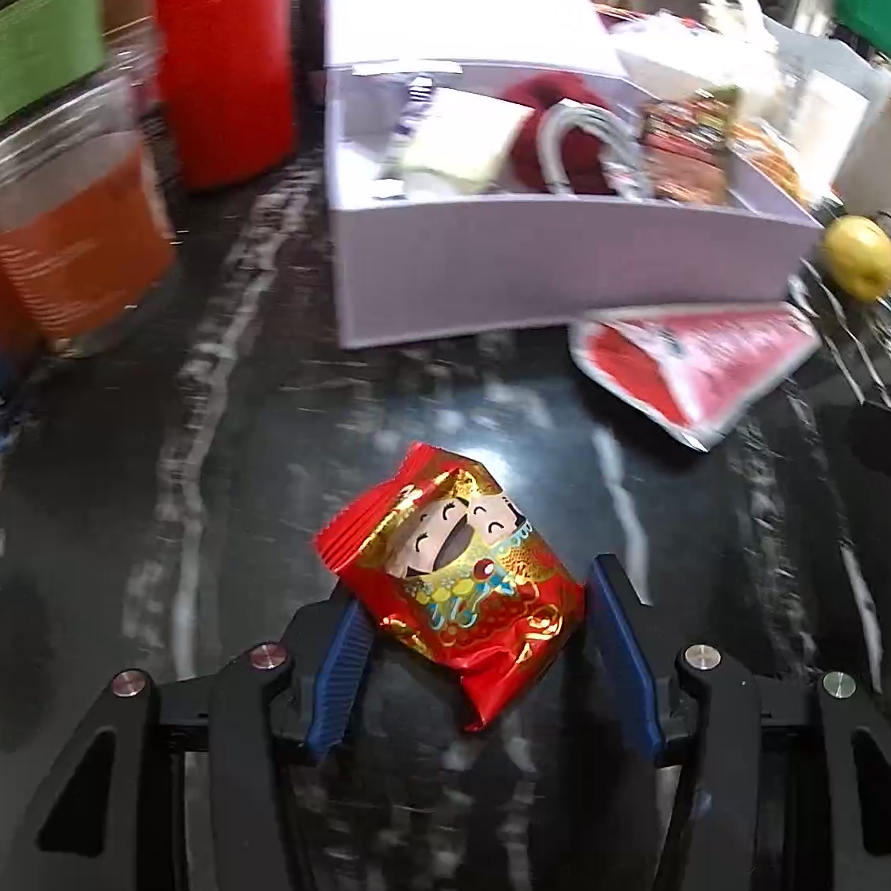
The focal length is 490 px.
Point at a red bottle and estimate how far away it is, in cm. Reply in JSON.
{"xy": [232, 85], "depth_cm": 19.9}
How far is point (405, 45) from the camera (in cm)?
25.7
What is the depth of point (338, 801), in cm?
9.4
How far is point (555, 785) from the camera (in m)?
0.101
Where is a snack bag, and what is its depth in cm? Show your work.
Pixel: (435, 548)
Endpoints: (393, 634), (524, 517)
Size in pixels = sqrt((524 - 393)^2 + (634 - 517)^2) = 176 px
True size ≈ 4.0 cm
Depth = focal length * true size / size in pixels = 490 * 4.0 / 176 = 11.1 cm
